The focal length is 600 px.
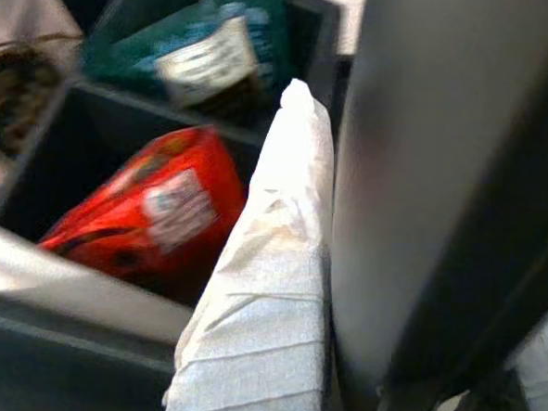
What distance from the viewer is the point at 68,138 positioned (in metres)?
0.209

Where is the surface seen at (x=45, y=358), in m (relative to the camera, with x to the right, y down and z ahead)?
(-0.068, 0.046, 0.191)

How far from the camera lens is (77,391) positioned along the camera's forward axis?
0.715 ft

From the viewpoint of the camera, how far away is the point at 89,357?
179mm

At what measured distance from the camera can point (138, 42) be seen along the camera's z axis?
8.42 inches

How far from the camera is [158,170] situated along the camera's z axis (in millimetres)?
201

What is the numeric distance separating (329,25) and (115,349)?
0.141 metres

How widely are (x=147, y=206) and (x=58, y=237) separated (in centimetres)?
2.8

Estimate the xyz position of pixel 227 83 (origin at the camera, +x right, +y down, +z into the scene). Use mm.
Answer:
(-18, -49, 238)

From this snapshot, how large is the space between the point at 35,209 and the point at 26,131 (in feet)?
0.123

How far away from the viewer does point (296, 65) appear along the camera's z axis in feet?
0.820

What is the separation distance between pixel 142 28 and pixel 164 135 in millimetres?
48

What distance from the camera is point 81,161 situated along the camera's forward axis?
21.7cm

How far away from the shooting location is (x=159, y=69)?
22.2 cm

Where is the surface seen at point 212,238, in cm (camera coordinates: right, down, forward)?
(-2.2, 1.2, 22.7)

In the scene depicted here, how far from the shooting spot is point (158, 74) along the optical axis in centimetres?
22.3

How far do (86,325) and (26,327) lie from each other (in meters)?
0.015

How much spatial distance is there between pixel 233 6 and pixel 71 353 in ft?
0.429
